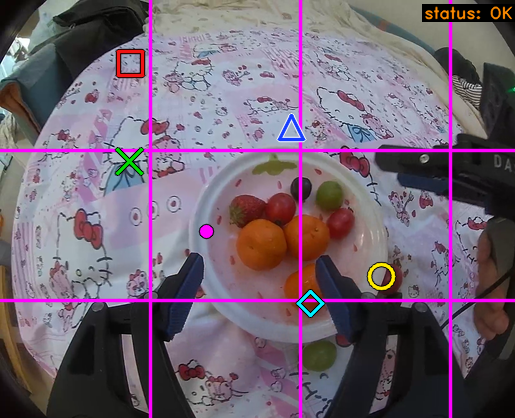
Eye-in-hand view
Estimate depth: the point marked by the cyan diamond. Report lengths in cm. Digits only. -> 14.1
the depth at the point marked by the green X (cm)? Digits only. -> 18.3
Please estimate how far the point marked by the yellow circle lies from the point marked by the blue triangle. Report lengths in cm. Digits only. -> 20.7
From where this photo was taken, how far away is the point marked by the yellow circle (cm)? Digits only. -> 16.2
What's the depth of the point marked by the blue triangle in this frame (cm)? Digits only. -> 24.4
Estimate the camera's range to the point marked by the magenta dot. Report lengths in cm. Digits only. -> 17.1
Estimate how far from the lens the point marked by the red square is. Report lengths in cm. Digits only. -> 27.5
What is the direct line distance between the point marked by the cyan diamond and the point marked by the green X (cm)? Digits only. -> 22.9
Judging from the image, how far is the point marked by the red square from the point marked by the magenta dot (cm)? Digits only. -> 42.3
